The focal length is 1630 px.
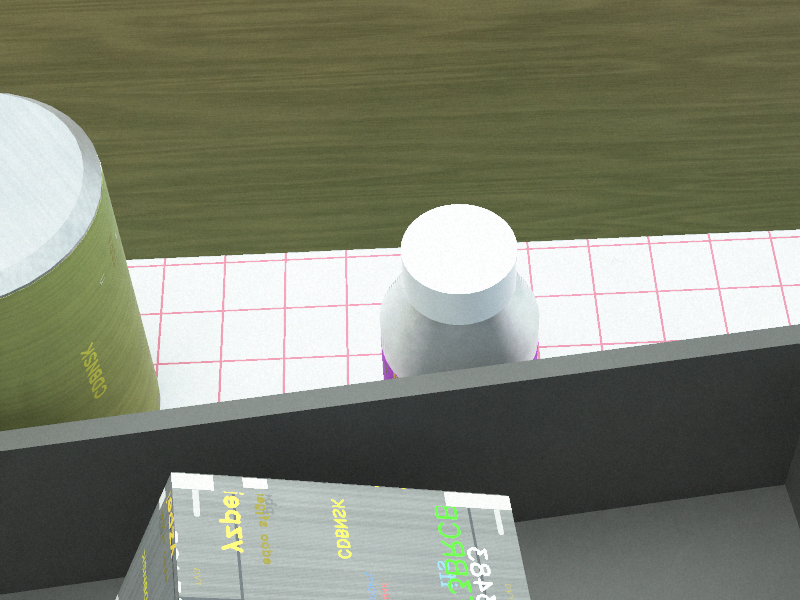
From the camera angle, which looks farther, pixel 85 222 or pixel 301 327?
pixel 301 327

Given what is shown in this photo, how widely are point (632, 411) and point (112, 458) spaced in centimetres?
13.7

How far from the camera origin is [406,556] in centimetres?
38.7

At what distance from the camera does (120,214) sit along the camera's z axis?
3.452ft

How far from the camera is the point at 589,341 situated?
1.690 feet

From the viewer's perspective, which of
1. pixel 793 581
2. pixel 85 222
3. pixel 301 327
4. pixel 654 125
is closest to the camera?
pixel 85 222

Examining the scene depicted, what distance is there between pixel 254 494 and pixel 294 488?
1.0 centimetres

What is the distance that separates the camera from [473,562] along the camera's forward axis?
393mm

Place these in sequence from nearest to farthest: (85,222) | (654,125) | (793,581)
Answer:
(85,222) < (793,581) < (654,125)

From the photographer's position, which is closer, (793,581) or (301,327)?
(793,581)

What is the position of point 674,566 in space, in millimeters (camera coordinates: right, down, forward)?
(78, 76, 462)

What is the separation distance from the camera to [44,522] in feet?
1.434

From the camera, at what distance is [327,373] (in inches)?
20.11

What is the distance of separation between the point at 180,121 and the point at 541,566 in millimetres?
580

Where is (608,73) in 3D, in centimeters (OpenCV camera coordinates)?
(12.4, -13.4, 96.6)

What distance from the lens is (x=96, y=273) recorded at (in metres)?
0.423

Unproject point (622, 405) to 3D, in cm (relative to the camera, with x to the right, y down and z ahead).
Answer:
(5.9, 2.8, 43.2)

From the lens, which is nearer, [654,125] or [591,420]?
[591,420]

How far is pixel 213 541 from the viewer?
0.371m

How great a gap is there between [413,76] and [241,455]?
56.7 centimetres

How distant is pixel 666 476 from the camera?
464 mm

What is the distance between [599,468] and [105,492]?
0.136m

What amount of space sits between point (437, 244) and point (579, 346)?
10.9 cm
